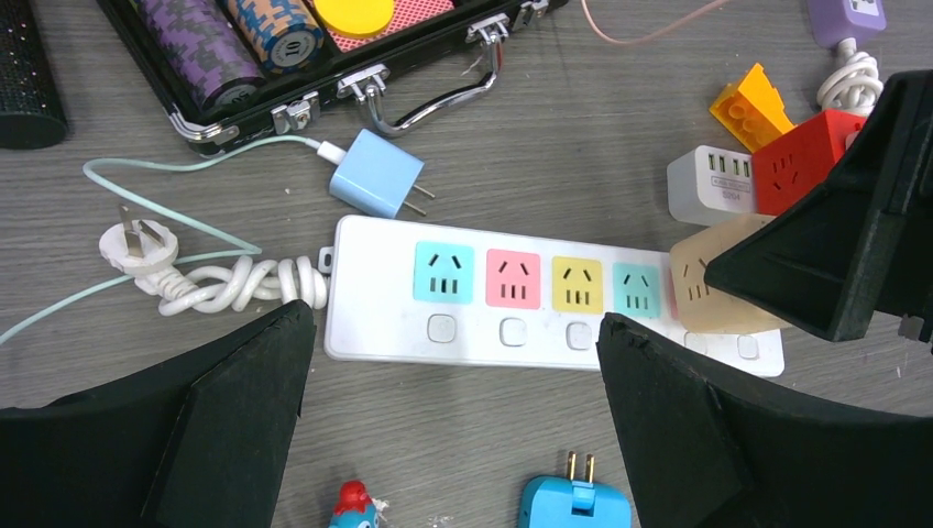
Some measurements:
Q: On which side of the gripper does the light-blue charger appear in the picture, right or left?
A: left
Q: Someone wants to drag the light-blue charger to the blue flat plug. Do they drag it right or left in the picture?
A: right
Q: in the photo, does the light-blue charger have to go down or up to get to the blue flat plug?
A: down
